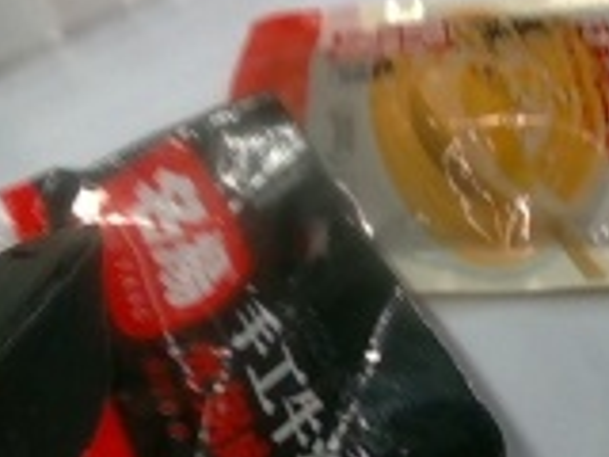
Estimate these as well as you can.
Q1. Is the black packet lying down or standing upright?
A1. Lying down

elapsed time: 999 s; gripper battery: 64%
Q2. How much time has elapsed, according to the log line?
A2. The elapsed time is 999 s.

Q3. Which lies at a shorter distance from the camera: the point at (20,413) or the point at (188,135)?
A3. point at (20,413)

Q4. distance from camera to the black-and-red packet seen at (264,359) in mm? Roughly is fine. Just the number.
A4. 154

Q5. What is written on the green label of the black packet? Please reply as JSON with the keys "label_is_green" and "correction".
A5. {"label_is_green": false, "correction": "The label on the black packet is red, with white characters on it."}

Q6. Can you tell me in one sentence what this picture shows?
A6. A blurry close-up shows a shiny black packet with a red label and white Chinese characters, with another package showing something yellow-orange behind it on a pale surface.

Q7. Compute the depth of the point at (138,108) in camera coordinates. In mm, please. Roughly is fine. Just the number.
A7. 225

